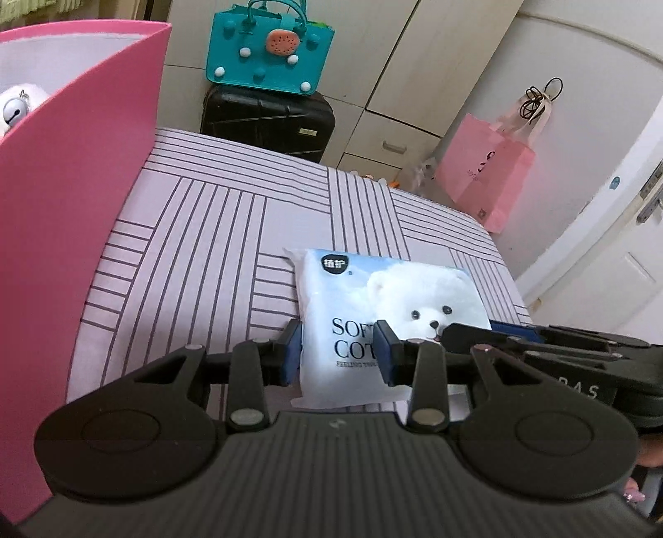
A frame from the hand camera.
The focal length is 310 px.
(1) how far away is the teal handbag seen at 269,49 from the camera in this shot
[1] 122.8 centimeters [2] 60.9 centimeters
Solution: 2
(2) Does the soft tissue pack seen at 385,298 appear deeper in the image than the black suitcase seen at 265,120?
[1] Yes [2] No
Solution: 2
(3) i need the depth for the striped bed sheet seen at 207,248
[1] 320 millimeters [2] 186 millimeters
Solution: 2
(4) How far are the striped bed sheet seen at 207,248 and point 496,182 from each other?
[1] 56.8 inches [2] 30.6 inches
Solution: 2
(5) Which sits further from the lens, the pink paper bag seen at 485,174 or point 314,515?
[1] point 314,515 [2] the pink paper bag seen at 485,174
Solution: 2
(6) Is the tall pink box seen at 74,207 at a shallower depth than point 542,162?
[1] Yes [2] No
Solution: 1
